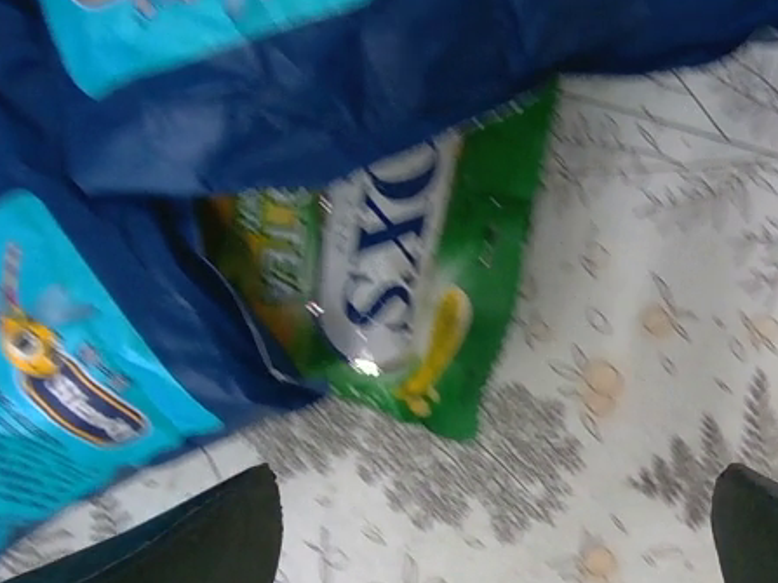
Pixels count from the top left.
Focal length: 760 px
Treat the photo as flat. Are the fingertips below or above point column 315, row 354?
below
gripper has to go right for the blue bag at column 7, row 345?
no
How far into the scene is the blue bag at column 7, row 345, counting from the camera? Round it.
7 inches
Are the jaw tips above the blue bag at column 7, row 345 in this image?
no
